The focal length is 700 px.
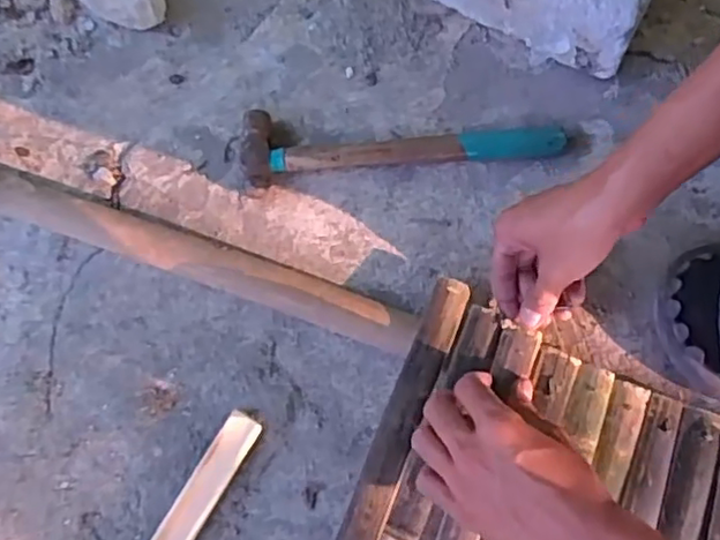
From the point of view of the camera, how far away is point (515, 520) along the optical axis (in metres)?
0.415

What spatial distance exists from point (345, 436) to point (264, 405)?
2.65 inches

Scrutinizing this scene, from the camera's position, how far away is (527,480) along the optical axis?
16.24 inches

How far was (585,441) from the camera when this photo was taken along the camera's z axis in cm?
50.4

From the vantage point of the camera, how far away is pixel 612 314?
0.560m

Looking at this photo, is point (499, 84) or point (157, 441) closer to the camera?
point (157, 441)

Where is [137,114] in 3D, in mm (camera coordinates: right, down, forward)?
(-199, -145, 680)

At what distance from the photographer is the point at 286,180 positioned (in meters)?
0.632

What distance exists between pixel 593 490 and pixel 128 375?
37.4cm

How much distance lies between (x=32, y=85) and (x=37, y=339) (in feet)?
0.815

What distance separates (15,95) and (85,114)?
0.075m

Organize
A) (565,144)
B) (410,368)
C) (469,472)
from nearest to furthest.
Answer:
(469,472) → (410,368) → (565,144)

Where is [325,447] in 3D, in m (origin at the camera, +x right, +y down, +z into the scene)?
(-0.021, 0.135, 0.554)

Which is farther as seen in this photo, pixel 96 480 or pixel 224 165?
pixel 224 165

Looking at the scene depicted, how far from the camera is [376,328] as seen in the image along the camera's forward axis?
56.5 cm

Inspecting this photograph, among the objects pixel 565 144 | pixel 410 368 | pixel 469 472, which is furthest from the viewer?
pixel 565 144

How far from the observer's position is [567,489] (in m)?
0.407

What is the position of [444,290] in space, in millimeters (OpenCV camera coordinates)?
(72, 15, 560)

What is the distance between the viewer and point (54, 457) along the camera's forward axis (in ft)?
1.917

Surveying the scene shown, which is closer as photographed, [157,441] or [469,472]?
[469,472]

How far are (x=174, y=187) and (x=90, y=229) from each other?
3.05 inches

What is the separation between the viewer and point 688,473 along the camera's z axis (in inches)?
19.27

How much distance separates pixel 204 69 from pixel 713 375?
0.527m
